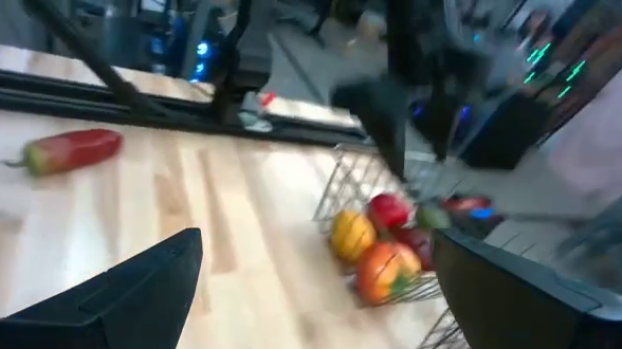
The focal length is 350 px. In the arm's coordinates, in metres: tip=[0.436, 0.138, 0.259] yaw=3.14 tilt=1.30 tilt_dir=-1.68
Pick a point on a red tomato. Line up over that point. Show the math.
Red tomato: pixel (386, 207)
Spot straight below the gripper: below the picture
Gap right in the picture ≈ 0.217 m
Gap up in the picture ≈ 0.327 m
Picture right, in the arm's axes = (cos(yaw), sin(yaw)) = (cos(3.14), sin(3.14)) = (-1.000, 0.002)
Picture up, in the arm's axes = (-sin(yaw), cos(yaw)) = (-0.002, -1.000)
Move = gap right × picture right + gap up × picture up = 0.217 × (-1.000, 0.002) + 0.327 × (-0.002, -1.000) = (-0.218, -0.327) m
Target = tip + move = (0.436, 0.138) + (-0.218, -0.327) = (0.218, -0.189) m
Length of the move = √((-0.218)² + (-0.327)²) = 0.393 m
Lined up already (within 0.02 m)? 0.393 ≥ 0.02, so no
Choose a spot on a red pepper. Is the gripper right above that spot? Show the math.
Red pepper: pixel (69, 151)
Spot straight below the gripper: below the picture
Gap right in the picture ≈ -0.216 m
Gap up in the picture ≈ 0.283 m
Picture right, in the arm's axes = (cos(yaw), sin(yaw)) = (cos(3.14), sin(3.14)) = (-1.000, 0.002)
Picture up, in the arm's axes = (-sin(yaw), cos(yaw)) = (-0.002, -1.000)
Move = gap right × picture right + gap up × picture up = -0.216 × (-1.000, 0.002) + 0.283 × (-0.002, -1.000) = (0.215, -0.283) m
Target = tip + move = (0.436, 0.138) + (0.215, -0.283) = (0.651, -0.145) m
Length of the move = √(0.215² + (-0.283)²) = 0.355 m
Lined up (within 0.02 m)? 0.355 ≥ 0.02, so no
